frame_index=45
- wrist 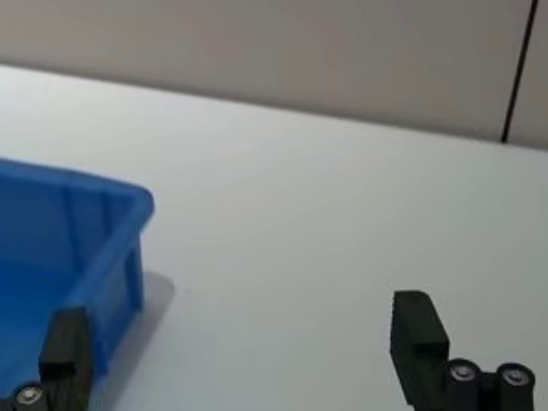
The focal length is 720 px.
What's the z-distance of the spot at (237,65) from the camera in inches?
It's about 23.1 inches away.
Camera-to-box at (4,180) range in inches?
Close to 15.6 inches.
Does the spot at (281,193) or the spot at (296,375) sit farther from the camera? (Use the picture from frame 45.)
The spot at (281,193), by depth.
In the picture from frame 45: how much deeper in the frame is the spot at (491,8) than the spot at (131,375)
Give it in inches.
Close to 5.1 inches.
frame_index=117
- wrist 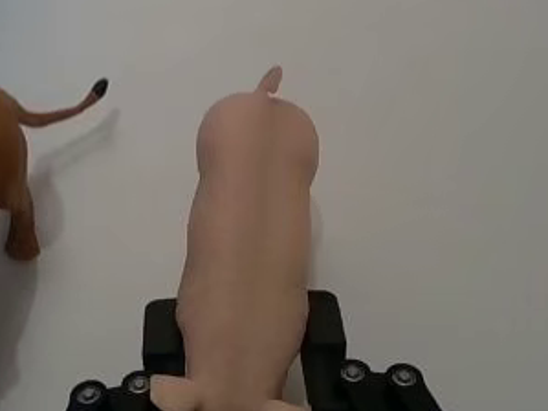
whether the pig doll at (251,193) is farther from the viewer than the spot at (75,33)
No.
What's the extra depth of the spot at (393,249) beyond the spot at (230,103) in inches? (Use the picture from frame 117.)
Roughly 1.6 inches.
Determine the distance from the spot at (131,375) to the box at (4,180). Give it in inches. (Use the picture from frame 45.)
Around 5.1 inches, point to point.
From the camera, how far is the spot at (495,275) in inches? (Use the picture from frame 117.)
Looks like 8.3 inches.
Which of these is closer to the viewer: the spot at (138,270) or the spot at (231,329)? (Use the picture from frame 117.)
That would be the spot at (231,329).
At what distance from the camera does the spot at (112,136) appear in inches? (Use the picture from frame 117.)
It's about 8.7 inches away.
